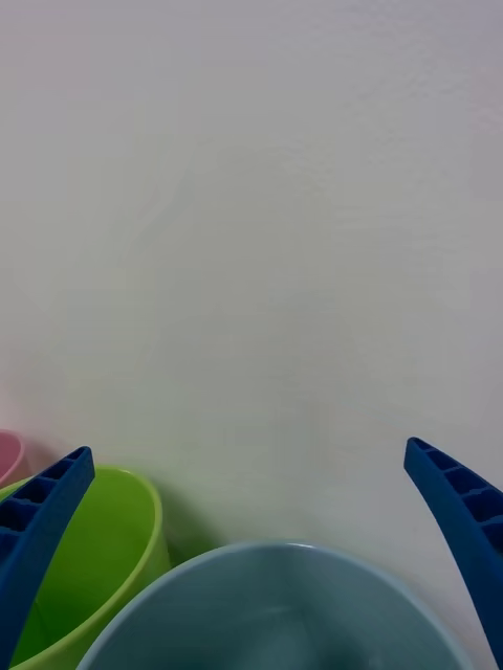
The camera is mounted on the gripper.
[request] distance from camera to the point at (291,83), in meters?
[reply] 0.187 meters
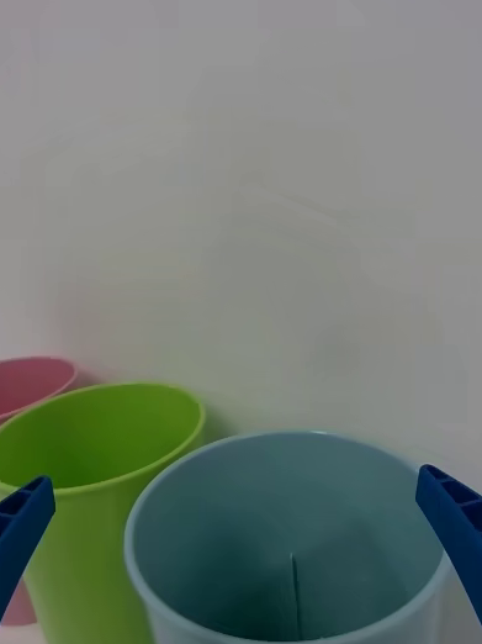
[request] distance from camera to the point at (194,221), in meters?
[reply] 0.382 meters
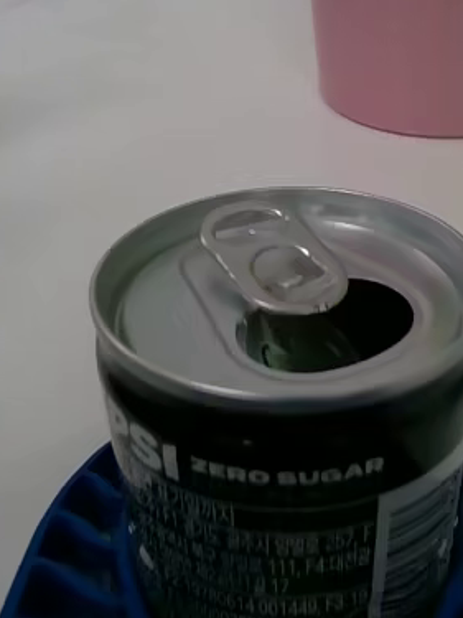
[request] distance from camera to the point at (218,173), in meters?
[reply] 0.316 meters
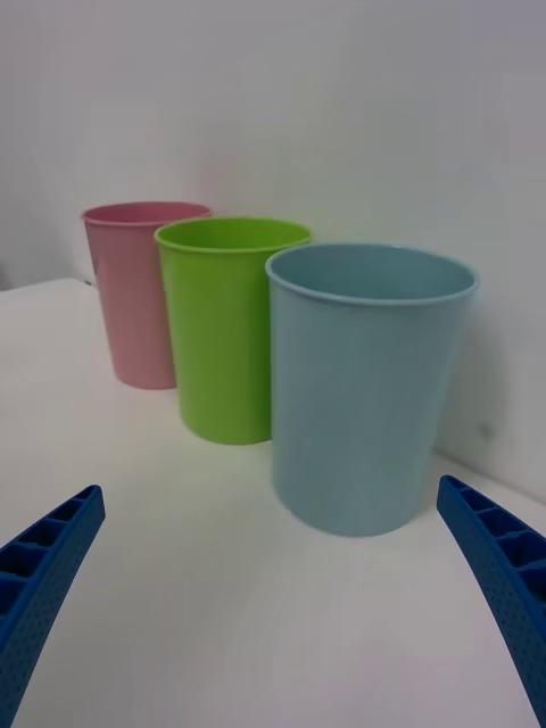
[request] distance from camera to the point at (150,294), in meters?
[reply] 0.542 meters
